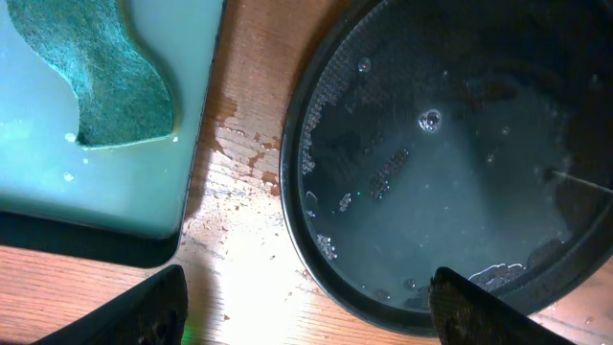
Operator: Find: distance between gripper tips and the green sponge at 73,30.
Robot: 0.220 m
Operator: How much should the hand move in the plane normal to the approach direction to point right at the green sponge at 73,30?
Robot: 0.150 m to the left; 0.068 m up
